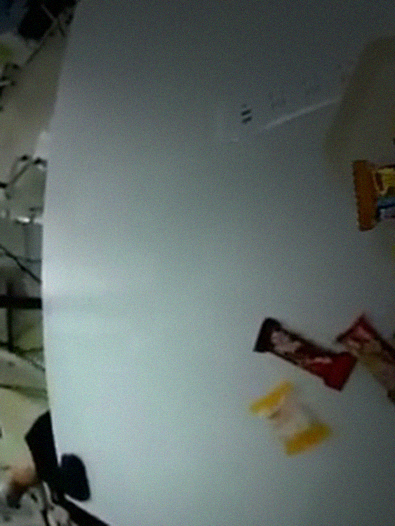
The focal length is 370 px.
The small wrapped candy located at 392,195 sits 11.7 cm from the camera.
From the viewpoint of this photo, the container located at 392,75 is 26.9 cm away.
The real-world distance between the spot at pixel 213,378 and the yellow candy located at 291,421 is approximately 11.0 cm.
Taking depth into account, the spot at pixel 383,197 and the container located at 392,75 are 23.5 cm apart.
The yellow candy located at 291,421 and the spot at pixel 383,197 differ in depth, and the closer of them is the spot at pixel 383,197.
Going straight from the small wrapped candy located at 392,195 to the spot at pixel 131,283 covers 41.5 cm.
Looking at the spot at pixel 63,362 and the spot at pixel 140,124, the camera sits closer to the spot at pixel 140,124.
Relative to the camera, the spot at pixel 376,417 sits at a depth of 27.8 cm.
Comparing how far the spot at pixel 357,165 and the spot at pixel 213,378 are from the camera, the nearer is the spot at pixel 357,165.
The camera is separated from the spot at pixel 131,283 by 49.7 cm.
